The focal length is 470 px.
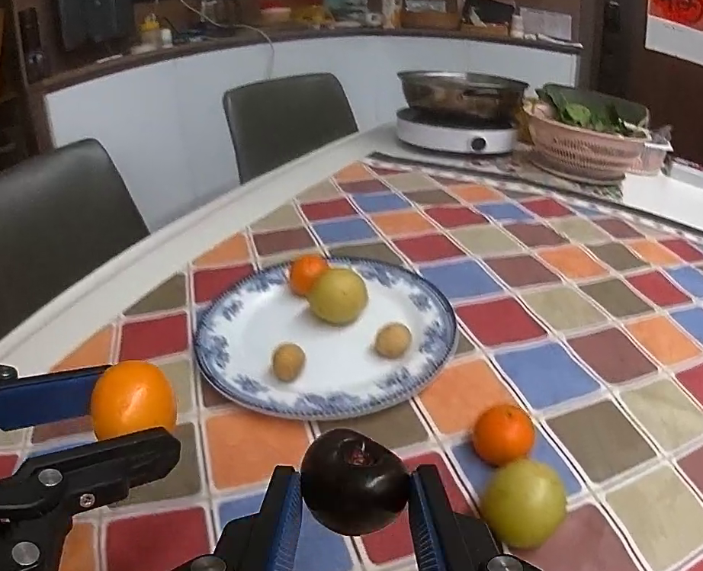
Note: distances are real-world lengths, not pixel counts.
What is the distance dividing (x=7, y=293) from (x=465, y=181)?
0.835 m

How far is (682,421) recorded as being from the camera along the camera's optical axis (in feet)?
0.959

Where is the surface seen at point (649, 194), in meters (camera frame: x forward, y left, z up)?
(0.751, -0.556, 0.191)

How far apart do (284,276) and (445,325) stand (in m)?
0.170

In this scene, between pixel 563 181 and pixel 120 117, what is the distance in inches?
38.56

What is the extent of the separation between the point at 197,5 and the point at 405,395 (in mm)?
1746

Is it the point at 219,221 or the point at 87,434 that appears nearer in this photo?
the point at 87,434

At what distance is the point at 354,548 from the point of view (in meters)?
0.228

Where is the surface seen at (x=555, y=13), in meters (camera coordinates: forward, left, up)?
(1.729, -0.898, 1.268)

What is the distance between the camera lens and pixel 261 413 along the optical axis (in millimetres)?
320

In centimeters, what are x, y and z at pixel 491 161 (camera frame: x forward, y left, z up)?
(84.9, -26.3, 24.2)

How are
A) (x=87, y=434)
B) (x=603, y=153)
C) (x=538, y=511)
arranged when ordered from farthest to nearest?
(x=603, y=153), (x=87, y=434), (x=538, y=511)

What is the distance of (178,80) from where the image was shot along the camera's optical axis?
1113 millimetres

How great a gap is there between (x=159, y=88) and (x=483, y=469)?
1.170 m

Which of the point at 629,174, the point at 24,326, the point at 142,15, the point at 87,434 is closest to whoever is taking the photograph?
the point at 87,434

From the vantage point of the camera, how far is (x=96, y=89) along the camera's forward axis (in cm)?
91.4

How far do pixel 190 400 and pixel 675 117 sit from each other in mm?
2465

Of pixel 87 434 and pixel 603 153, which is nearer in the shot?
pixel 87 434

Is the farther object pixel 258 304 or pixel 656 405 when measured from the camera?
pixel 258 304

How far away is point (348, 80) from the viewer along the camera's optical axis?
70.58 inches

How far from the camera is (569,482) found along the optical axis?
0.841 feet

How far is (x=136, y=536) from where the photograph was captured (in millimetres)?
231

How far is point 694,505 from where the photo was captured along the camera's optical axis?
22.7 cm
